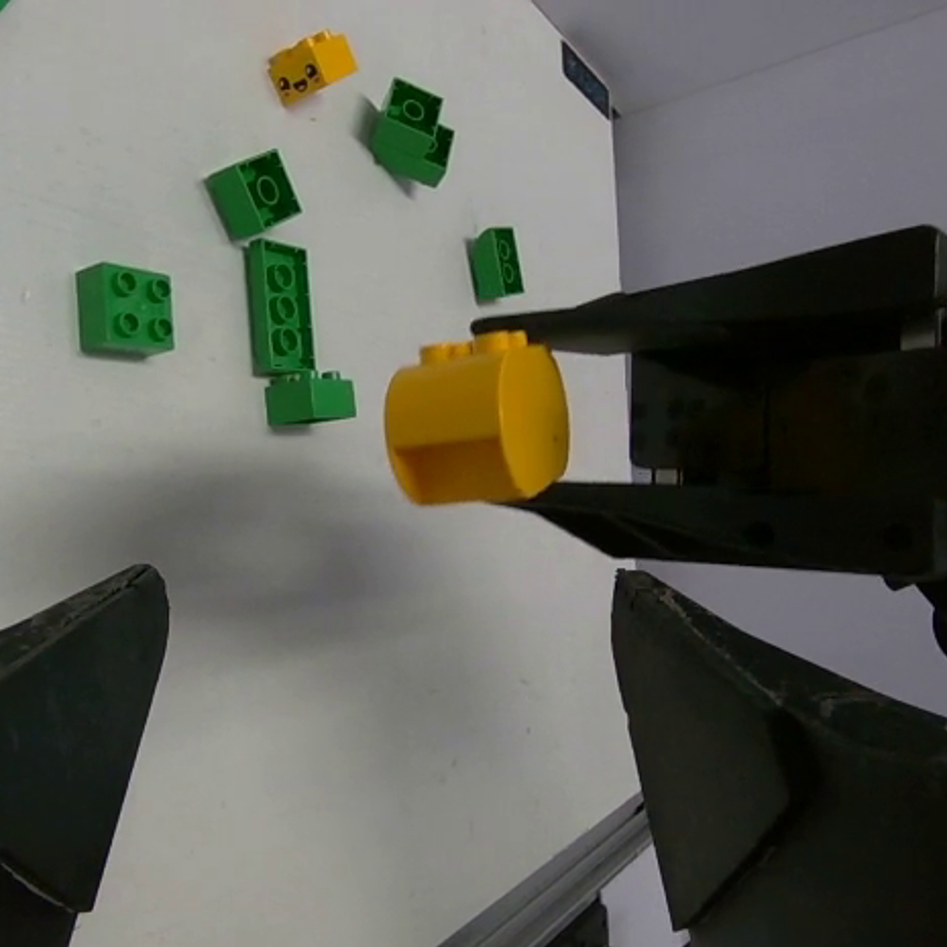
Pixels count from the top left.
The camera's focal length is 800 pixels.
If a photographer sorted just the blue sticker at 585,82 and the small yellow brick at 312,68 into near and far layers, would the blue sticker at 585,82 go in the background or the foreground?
The background.
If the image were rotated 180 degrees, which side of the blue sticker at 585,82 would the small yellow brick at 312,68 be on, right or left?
Right.
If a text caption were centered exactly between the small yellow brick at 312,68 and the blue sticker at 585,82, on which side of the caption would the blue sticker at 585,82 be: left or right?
Right.
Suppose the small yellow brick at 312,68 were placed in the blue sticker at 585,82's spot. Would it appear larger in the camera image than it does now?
No.
